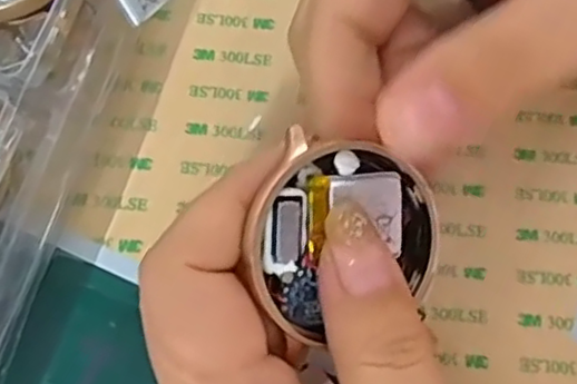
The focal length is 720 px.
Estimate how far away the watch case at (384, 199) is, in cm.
15.6
